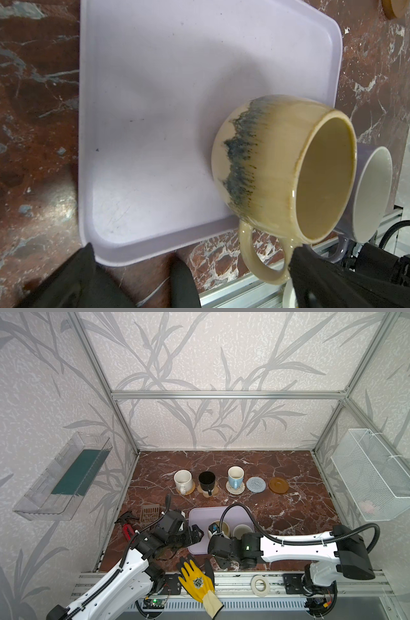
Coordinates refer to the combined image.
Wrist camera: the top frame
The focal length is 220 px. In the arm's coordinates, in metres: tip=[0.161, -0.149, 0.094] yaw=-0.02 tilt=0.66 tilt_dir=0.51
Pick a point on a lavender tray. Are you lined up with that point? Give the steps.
Lavender tray: at (167, 60)
Going straight down, the gripper lands at: (127, 193)
Offset right in the image ≈ 0.035 m
Offset up in the image ≈ 0.093 m
Image right, in the arm's axes = (cos(yaw), sin(yaw)) = (cos(-0.02), sin(-0.02)) = (1.000, -0.020)
Image up, in the arm's axes = (-sin(yaw), cos(yaw)) = (0.020, 1.000)
Move = offset right × image right + offset up × image up = 0.035 × (1.000, -0.020) + 0.093 × (0.020, 1.000) = (0.037, 0.092) m
Goal = tip + move = (0.161, -0.149) + (0.037, 0.092) = (0.198, -0.057) m
Length of the move = √(0.037² + 0.092²) = 0.099 m
Lined up (within 0.02 m)? 0.099 ≥ 0.02, so no
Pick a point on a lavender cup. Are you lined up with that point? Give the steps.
Lavender cup: at (371, 190)
Going straight down, the gripper lands at: (127, 193)
Offset right in the image ≈ 0.238 m
Offset up in the image ≈ -0.025 m
Image right, in the arm's axes = (cos(yaw), sin(yaw)) = (cos(-0.02), sin(-0.02)) = (1.000, -0.020)
Image up, in the arm's axes = (-sin(yaw), cos(yaw)) = (0.020, 1.000)
Move = offset right × image right + offset up × image up = 0.238 × (1.000, -0.020) + (-0.025) × (0.020, 1.000) = (0.237, -0.030) m
Goal = tip + move = (0.161, -0.149) + (0.237, -0.030) = (0.398, -0.179) m
Length of the move = √(0.237² + (-0.030)²) = 0.239 m
Lined up (within 0.02 m)? 0.239 ≥ 0.02, so no
